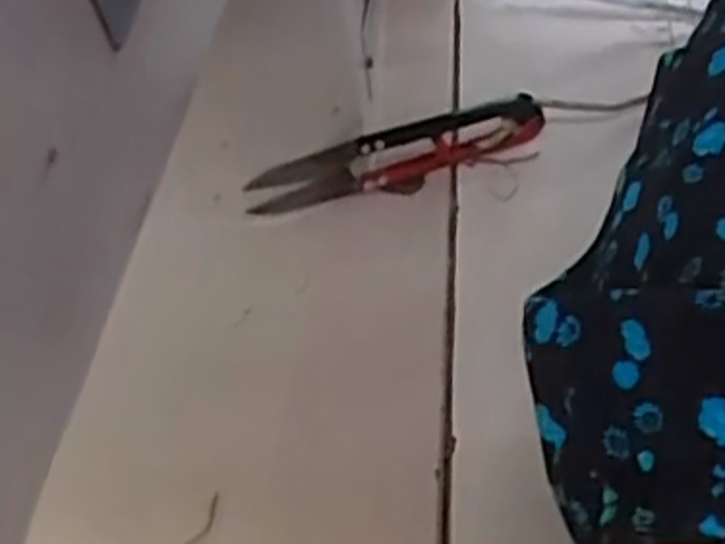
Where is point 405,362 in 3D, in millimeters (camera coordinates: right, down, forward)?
(13, 29, 343)

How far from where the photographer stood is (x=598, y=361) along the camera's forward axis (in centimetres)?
24.4

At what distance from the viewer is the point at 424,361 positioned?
341mm

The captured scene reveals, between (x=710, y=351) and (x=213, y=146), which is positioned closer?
(x=710, y=351)

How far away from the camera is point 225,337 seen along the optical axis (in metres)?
0.350

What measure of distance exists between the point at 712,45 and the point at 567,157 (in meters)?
0.084

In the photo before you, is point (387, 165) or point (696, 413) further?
point (387, 165)

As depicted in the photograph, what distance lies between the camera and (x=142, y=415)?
0.331m

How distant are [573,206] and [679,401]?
157mm

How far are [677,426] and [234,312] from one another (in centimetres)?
16.6

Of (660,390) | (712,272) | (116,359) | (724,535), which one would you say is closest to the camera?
(724,535)

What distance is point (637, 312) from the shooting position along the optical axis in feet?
0.782

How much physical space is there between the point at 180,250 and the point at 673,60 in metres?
0.167

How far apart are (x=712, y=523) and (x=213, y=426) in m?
0.165

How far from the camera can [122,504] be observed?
0.310 m

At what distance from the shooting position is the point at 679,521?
0.709ft

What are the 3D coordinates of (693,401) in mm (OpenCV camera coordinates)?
(70, 27, 227)

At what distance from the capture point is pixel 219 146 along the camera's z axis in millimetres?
351

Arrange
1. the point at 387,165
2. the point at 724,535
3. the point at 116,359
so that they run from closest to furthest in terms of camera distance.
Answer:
1. the point at 724,535
2. the point at 116,359
3. the point at 387,165

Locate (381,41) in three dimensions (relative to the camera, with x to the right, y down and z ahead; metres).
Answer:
(0.007, -0.086, 0.411)

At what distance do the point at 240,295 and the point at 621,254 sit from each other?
0.401ft

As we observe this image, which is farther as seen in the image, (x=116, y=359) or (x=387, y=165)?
(x=387, y=165)

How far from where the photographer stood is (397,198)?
38.0cm
